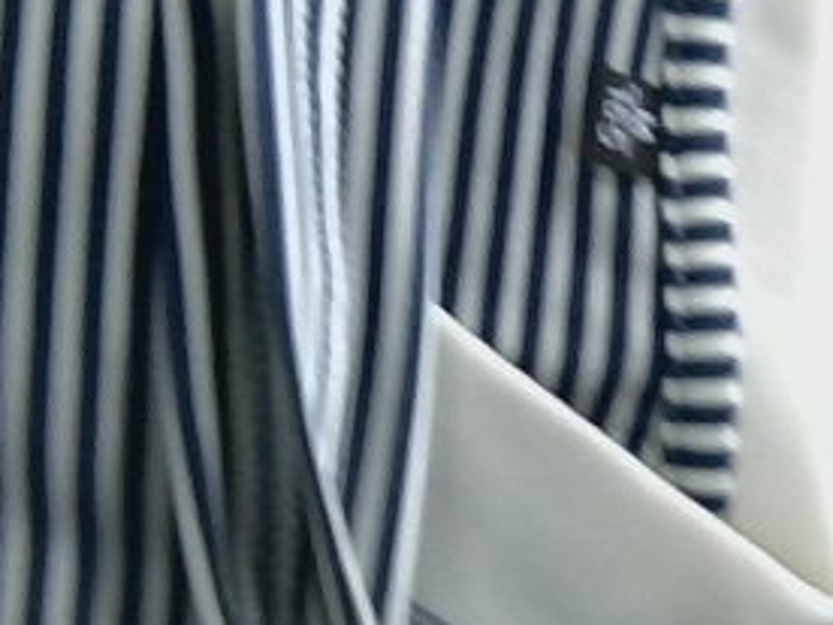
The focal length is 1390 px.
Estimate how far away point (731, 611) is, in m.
0.199
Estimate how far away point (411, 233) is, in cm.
18.8
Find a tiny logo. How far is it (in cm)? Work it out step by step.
Pixel: (620, 125)
Opposite edges: (620, 169), (624, 75)
Size in the image = sqrt((624 - 620)^2 + (169 - 75)^2) = 94 px
Physical size ≈ 1.3 cm
Distance = focal length * physical size / size in the image = 1390 * 1.3 / 94 = 19.2 cm
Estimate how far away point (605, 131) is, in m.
0.201
